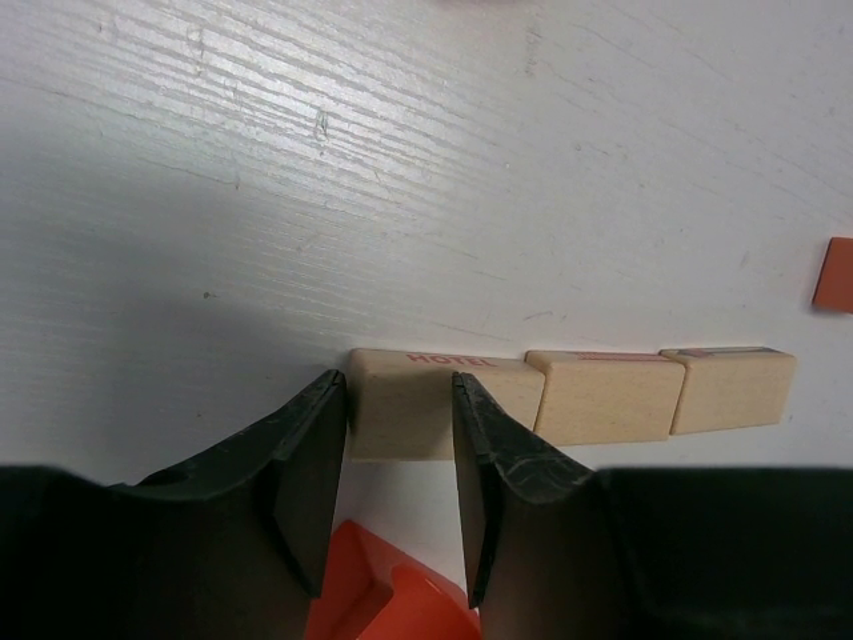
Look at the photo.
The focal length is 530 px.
Which direction would be a mistaken instruction for sliding from the pale wood block at (401, 419) over to the red-orange block at (833, 294) in this image, right or left?
Left.

Suppose the pale wood block at (401, 419) leans over sideways onto the red-orange block at (833, 294). Which side of the pale wood block at (401, 419) should be propped, left or right, camera's view?
Right.

Using the usual image convention with the origin at the top-left corner, which has a smaller row index: the red-orange block at (833, 294) or the pale wood block at (401, 419)?
The red-orange block.

